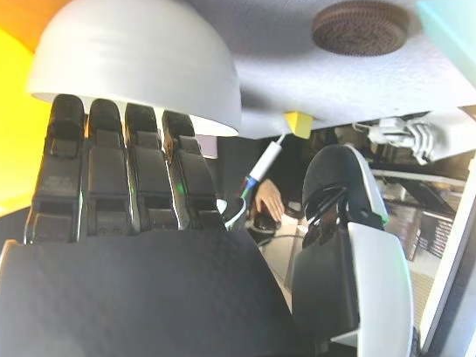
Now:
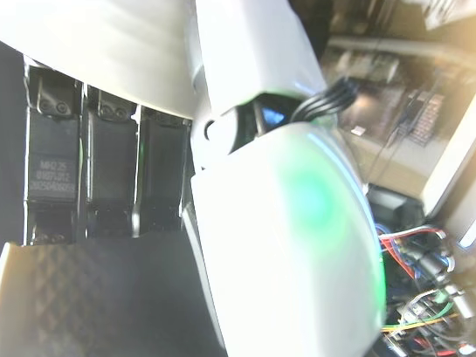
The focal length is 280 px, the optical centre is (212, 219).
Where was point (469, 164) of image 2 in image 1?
[447, 302]
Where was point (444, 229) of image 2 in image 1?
out of view
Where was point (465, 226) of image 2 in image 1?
out of view
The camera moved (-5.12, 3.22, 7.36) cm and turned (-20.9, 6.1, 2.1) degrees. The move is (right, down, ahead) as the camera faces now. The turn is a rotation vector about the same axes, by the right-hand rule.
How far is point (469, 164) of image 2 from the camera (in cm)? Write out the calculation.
Match in image 1: (447, 302)
Lens distortion: too large to triangulate
Depth ~ 35.6 cm
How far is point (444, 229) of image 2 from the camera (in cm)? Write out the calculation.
Match in image 1: out of view, so can't triangulate
Depth ~ 39.1 cm
